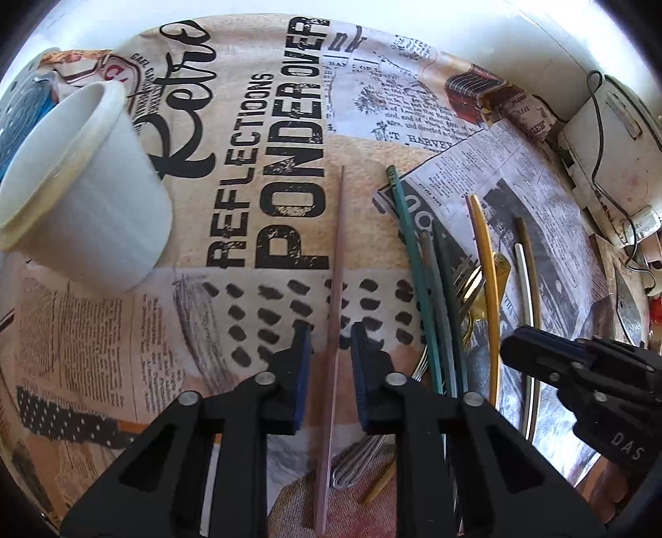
Q1. The spot at pixel (476, 371) is how far from the camera? Give it in cm. No need to be exact.
A1. 13

Q2. Which one is farther, camera-wise: the spot at pixel (529, 243) or the spot at pixel (254, 311)?
A2. spot at pixel (529, 243)

Q3. What is the depth value of the spot at pixel (387, 304)? Give it in cm. No need to be exact.
A3. 14

